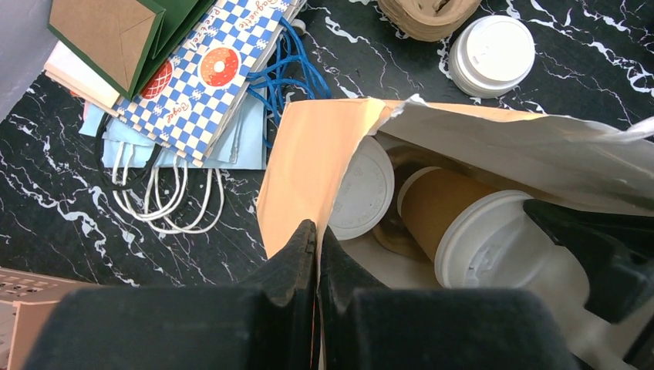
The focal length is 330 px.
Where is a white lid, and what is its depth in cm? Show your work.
Location: (493, 54)
Opposite edges: (465, 27), (517, 85)
Size in the image = √((517 - 465)² + (85 - 27)²) = 78 px
Actual size ≈ 8.8 cm
Distance from the camera = focal length · actual size / size in the image = 330 · 8.8 / 78 = 37.2 cm
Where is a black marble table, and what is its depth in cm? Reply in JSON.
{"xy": [46, 154], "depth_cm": 46.0}
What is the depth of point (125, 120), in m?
0.393
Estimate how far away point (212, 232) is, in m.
0.433
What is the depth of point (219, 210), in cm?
43.0
